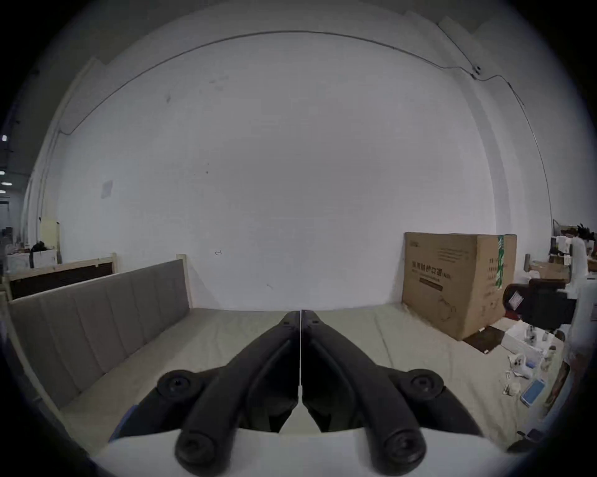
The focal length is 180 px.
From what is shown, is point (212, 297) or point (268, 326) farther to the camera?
point (212, 297)

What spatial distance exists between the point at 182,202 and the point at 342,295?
1256 millimetres

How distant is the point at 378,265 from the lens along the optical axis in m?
1.09

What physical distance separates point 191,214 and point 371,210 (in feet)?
3.92

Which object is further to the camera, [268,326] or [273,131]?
[273,131]

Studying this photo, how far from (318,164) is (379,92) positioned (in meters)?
0.92

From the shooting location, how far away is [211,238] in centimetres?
106.4

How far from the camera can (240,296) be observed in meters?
1.08

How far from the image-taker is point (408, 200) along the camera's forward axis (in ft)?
3.53

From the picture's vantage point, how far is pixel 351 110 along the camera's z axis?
104.1cm

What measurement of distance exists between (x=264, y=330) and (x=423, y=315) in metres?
0.92

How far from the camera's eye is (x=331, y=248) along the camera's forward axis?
108.2 cm

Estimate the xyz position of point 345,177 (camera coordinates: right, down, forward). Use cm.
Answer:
(29.9, -39.7, 106.5)

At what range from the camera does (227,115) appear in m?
1.03

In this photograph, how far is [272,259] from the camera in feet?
3.53

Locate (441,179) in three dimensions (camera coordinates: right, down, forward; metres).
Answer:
(1.149, -0.479, 1.071)
